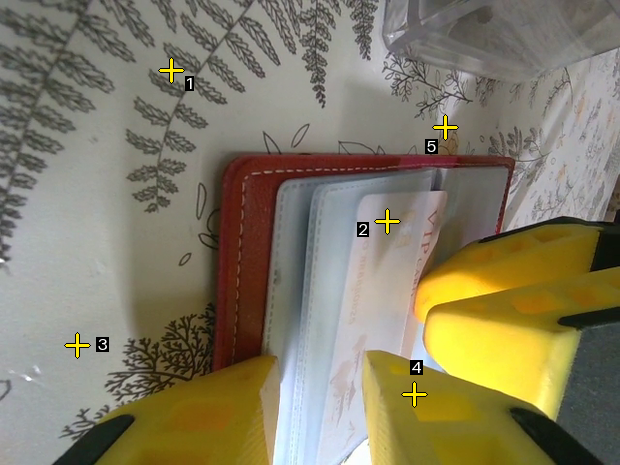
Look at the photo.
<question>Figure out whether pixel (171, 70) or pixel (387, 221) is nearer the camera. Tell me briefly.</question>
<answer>Going with pixel (171, 70).</answer>
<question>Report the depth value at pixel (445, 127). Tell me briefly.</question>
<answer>About 13.4 centimetres.</answer>
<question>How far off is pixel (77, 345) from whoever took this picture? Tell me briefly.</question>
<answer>It's roughly 6.4 centimetres from the lens.</answer>
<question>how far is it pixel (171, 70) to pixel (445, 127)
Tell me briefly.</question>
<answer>I'd say 10.1 centimetres.</answer>
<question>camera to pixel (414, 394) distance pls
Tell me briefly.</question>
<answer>It's 7.0 centimetres away.</answer>
